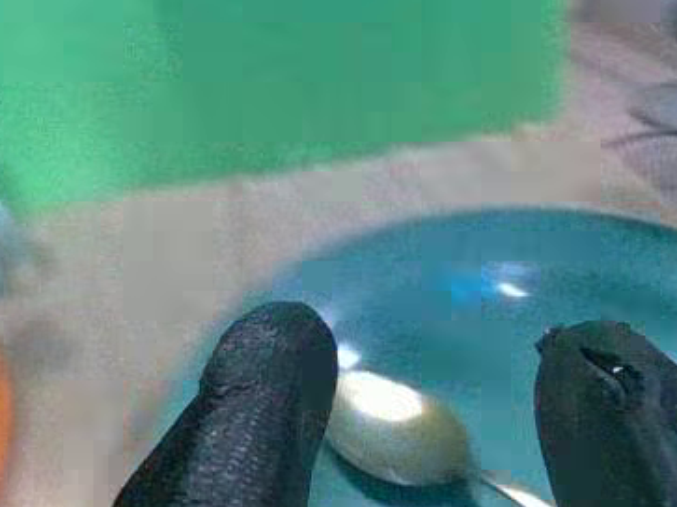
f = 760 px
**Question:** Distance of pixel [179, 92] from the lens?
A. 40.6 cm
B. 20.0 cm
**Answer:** A.

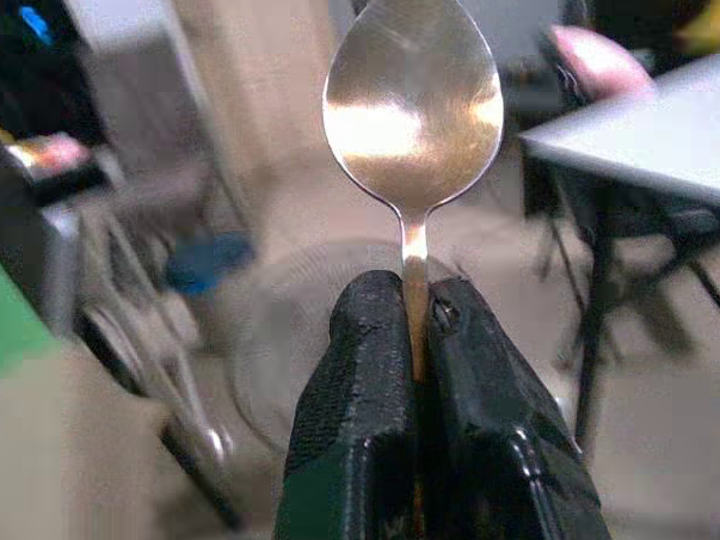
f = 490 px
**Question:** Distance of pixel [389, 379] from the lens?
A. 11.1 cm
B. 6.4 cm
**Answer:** B.

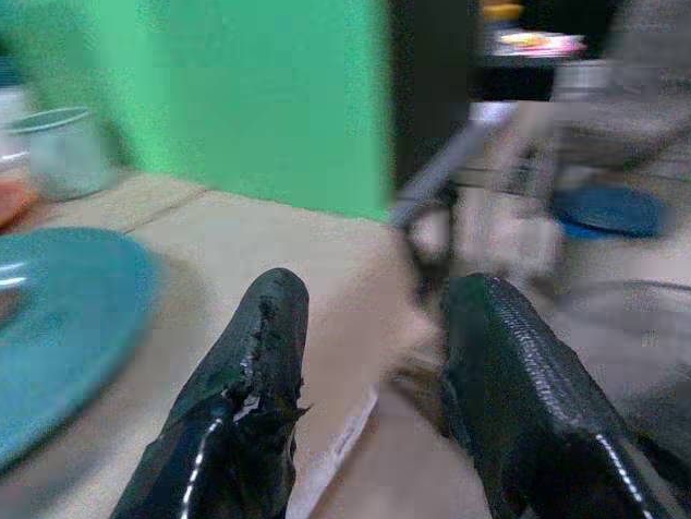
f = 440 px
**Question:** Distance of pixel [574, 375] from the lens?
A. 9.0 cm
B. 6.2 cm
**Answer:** B.

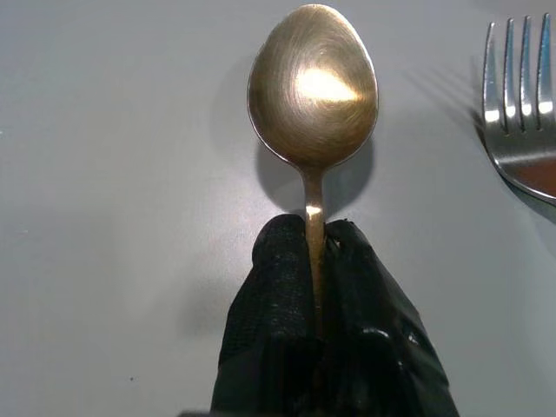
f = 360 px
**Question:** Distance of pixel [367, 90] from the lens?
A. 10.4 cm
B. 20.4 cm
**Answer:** A.

